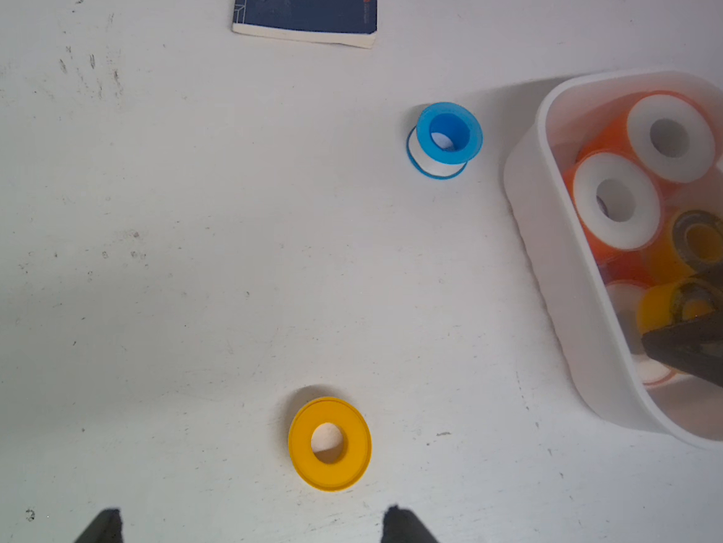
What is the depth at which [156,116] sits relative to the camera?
1.079 ft

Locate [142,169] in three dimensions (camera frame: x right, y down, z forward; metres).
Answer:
(-0.178, -0.078, 0.312)

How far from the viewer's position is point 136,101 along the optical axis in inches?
12.93

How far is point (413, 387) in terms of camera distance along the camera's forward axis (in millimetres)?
318

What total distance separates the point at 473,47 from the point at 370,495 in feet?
1.24

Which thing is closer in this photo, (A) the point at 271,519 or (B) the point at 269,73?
(A) the point at 271,519

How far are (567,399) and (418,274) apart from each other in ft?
0.45

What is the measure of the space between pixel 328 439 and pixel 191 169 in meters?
0.22

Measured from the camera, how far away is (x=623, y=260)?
1.200 feet

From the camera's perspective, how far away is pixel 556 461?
33.1 centimetres

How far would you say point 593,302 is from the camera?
30.6 cm

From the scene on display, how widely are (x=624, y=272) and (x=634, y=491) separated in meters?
0.15

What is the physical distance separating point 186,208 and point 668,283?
1.180ft

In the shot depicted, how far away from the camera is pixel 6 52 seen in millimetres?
311

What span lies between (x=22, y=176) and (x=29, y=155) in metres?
0.02

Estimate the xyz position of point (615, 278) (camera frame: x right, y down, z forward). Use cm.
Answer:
(18.7, 0.7, 37.1)

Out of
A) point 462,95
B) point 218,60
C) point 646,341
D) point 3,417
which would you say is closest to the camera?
point 3,417

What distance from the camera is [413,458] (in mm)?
303

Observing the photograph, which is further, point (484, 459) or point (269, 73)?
point (269, 73)

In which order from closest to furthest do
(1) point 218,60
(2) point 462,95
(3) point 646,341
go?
(3) point 646,341 < (1) point 218,60 < (2) point 462,95

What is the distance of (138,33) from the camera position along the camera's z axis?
0.35 m

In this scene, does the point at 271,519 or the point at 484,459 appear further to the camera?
the point at 484,459

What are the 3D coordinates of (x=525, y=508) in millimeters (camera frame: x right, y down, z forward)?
(110, 155, 315)
